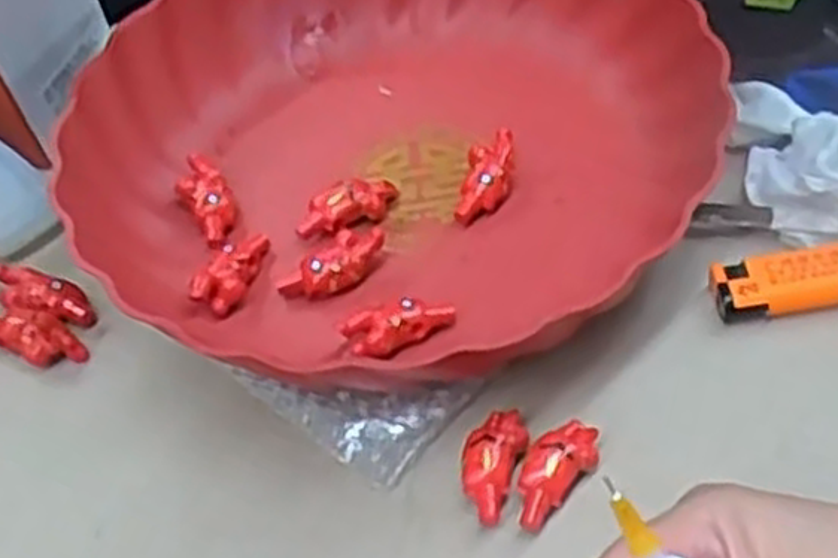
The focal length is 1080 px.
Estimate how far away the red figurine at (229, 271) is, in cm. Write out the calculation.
Opposite edges: (263, 235), (210, 315)
Physical span: about 3.5 cm
Span in the image = sqrt((263 - 210)^2 + (315 - 235)^2) = 96 px
Depth = focal length * physical span / span in the image = 1080 * 3.5 / 96 = 39.4 cm
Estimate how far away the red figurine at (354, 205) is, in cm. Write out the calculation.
Opposite edges: (300, 220), (398, 196)
Physical span: about 3.9 cm
Span in the image = sqrt((398 - 300)^2 + (220 - 196)^2) = 101 px
Depth = focal length * physical span / span in the image = 1080 * 3.9 / 101 = 41.7 cm
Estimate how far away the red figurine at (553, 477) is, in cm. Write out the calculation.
Opposite edges: (599, 432), (518, 519)
Physical span: about 3.8 cm
Span in the image = sqrt((599 - 518)^2 + (519 - 432)^2) = 119 px
Depth = focal length * physical span / span in the image = 1080 * 3.8 / 119 = 34.5 cm
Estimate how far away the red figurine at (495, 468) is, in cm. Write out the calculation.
Opposite edges: (518, 412), (478, 520)
Physical span: about 3.8 cm
Span in the image = sqrt((518 - 478)^2 + (520 - 412)^2) = 115 px
Depth = focal length * physical span / span in the image = 1080 * 3.8 / 115 = 35.7 cm
